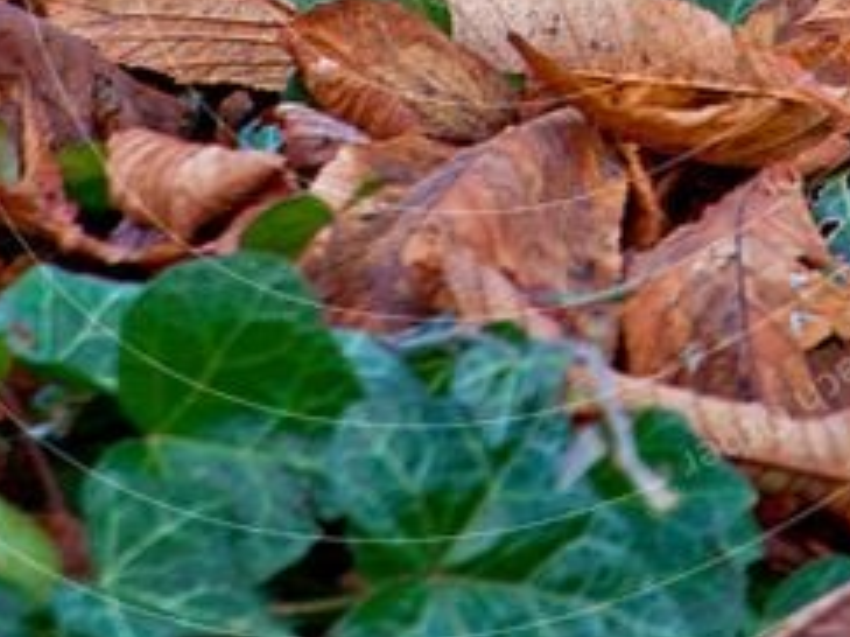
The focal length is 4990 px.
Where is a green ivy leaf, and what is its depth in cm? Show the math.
Pixel: (526, 551)
Edge pixels: (355, 544), (757, 558)
Apparent span = sqrt((757 - 355)^2 + (558 - 544)^2) = 402 px
Physical span ≈ 6.8 cm
Distance from the camera = focal length * physical span / apparent span = 4990 * 6.8 / 402 = 84.4 cm
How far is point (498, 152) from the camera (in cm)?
92.5
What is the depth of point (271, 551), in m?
0.848
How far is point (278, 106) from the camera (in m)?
0.964
